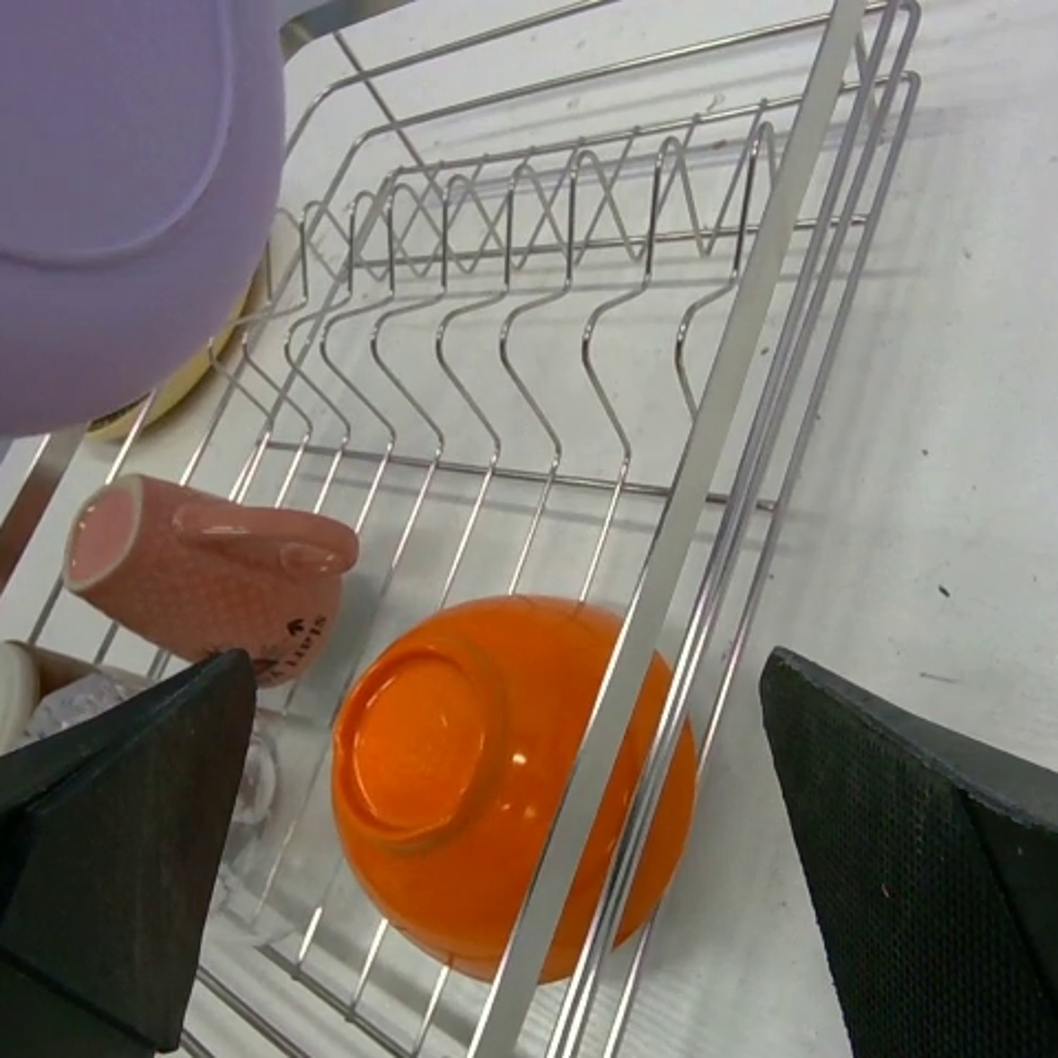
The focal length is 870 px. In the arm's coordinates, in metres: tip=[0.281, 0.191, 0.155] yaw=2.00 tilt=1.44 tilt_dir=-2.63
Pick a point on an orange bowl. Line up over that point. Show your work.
Orange bowl: at (459, 732)
Going straight down, the gripper lands at: (608, 710)
Offset right in the image ~ -0.054 m
Offset up in the image ~ 0.012 m (measured parallel to the ground, though from here the point appears below the landing spot)
Image right, in the arm's axes = (cos(yaw), sin(yaw)) = (cos(2.00), sin(2.00)) = (-0.416, 0.909)
Image up, in the arm's axes = (-sin(yaw), cos(yaw)) = (-0.909, -0.416)
Move = offset right * image right + offset up * image up = -0.054 * (-0.416, 0.909) + 0.012 * (-0.909, -0.416) = (0.012, -0.054) m
New position = tip + move = (0.281, 0.191) + (0.012, -0.054) = (0.293, 0.137) m
Length of the move = sqrt(0.012**2 + (-0.054)**2) = 0.055 m
Lined up before the move (within 0.02 m)? 0.055 >= 0.02, so no
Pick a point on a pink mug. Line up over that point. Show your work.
Pink mug: at (206, 574)
Going straight down, the gripper lands at: (608, 710)
Offset right in the image ~ -0.162 m
Offset up in the image ~ 0.086 m
Image right, in the arm's axes = (cos(yaw), sin(yaw)) = (cos(2.00), sin(2.00)) = (-0.416, 0.909)
Image up, in the arm's axes = (-sin(yaw), cos(yaw)) = (-0.909, -0.416)
Move = offset right * image right + offset up * image up = -0.162 * (-0.416, 0.909) + 0.086 * (-0.909, -0.416) = (-0.011, -0.183) m
New position = tip + move = (0.281, 0.191) + (-0.011, -0.183) = (0.270, 0.008) m
Length of the move = sqrt((-0.011)**2 + (-0.183)**2) = 0.183 m
Lined up before the move (within 0.02 m)? 0.183 >= 0.02, so no
